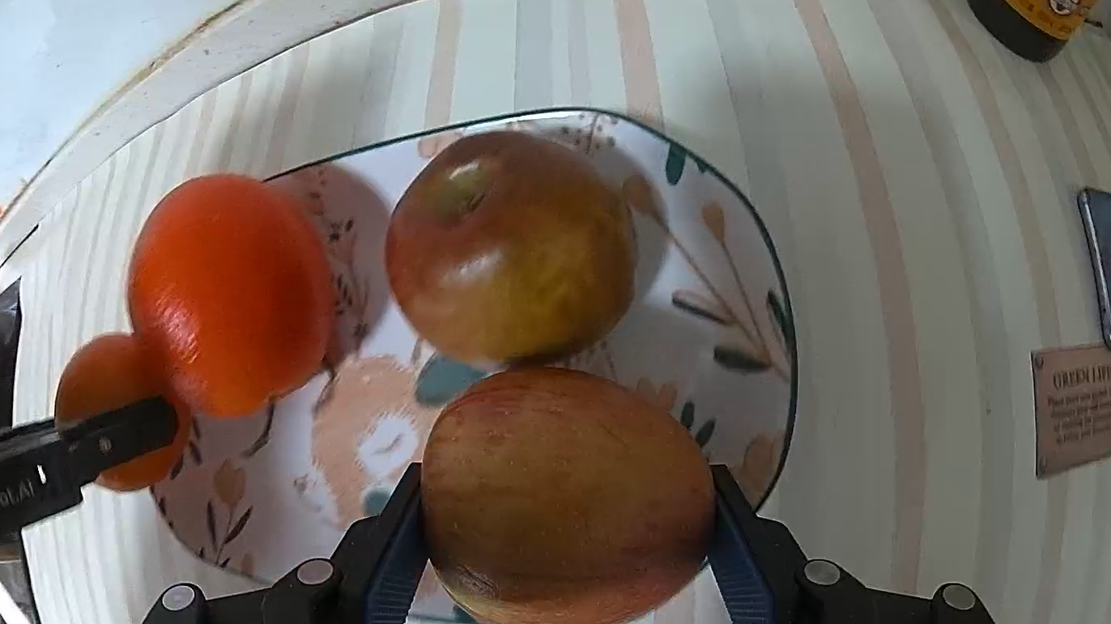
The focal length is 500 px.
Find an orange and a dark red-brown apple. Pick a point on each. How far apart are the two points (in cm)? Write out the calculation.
Orange: pixel (230, 278), depth ≈ 11.5 cm
Dark red-brown apple: pixel (509, 241), depth ≈ 10.5 cm
Gap across the image ≈ 8.1 cm
Depth gap = 11.5 - 10.5 = 1.0 cm
Total distance = sqrt(gap across the image^2 + depth gap^2) = sqrt(8.1^2 + 1.0^2) = 8.2 cm
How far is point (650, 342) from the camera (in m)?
0.148
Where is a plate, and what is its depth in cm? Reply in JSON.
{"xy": [261, 494], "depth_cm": 16.9}
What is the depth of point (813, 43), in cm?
15.9
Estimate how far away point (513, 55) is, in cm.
18.4
